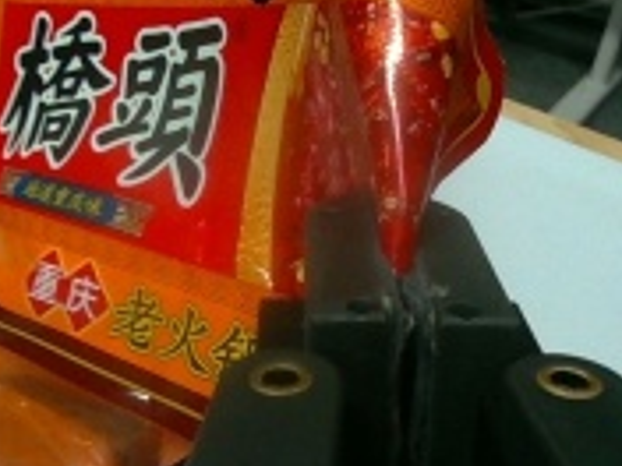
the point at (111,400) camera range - 133 millimetres.
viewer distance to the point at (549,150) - 463 millimetres.
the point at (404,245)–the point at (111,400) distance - 66 millimetres.
